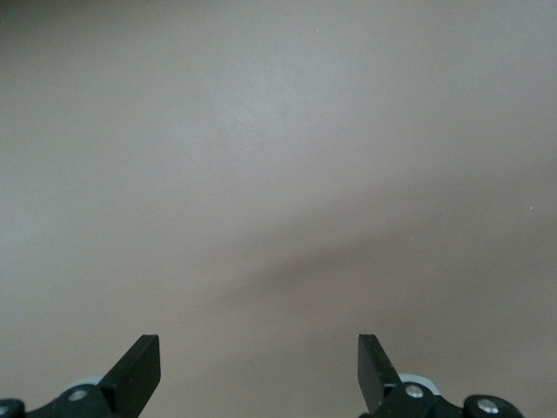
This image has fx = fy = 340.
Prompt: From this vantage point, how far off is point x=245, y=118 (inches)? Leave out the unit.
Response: 19.9

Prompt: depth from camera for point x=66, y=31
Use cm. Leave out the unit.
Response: 48.8

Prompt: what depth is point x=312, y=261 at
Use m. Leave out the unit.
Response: 0.538

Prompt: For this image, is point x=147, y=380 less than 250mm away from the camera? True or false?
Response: True

